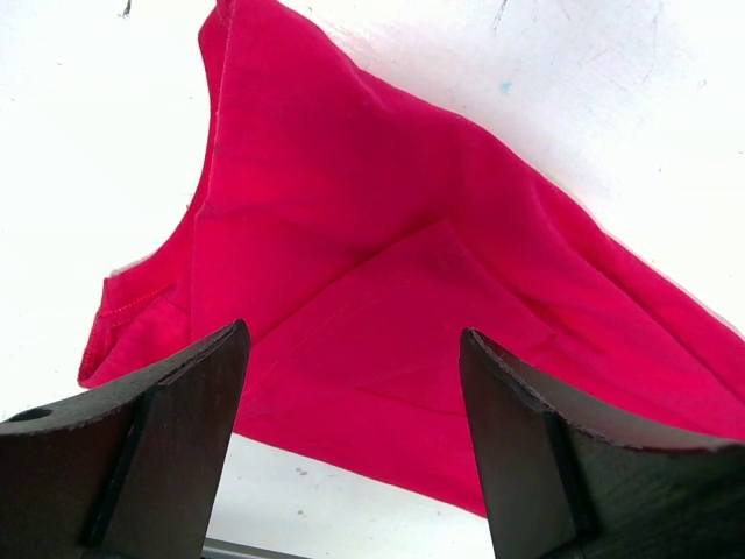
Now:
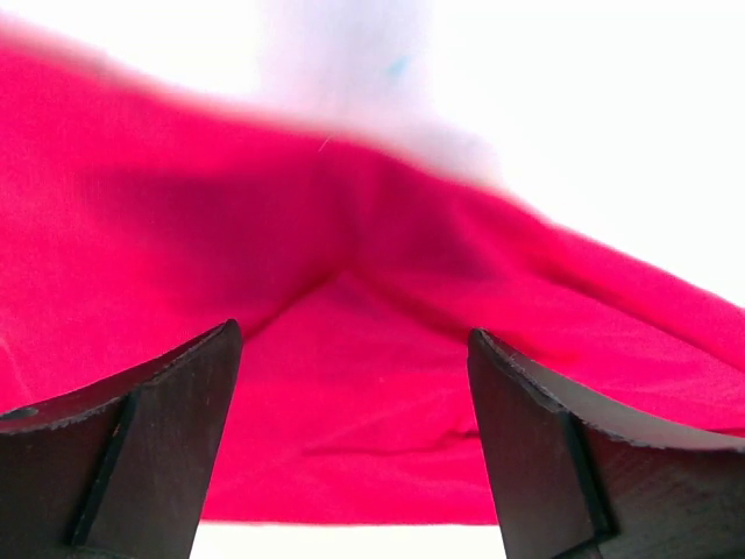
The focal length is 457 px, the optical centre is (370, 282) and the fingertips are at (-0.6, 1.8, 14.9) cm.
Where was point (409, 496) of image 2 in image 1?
[433, 463]
